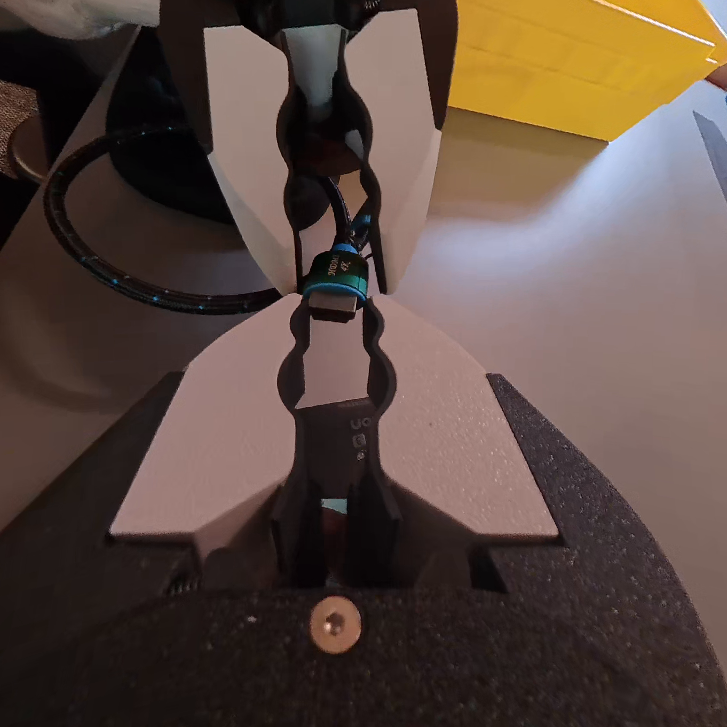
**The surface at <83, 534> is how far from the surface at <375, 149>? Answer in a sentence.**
My estimate is 0.127 m.

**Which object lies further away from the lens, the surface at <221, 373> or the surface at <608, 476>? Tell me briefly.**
The surface at <608, 476>.

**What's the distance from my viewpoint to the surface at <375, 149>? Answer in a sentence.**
It's about 0.135 m away.

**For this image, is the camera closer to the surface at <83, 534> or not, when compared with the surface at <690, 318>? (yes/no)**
yes

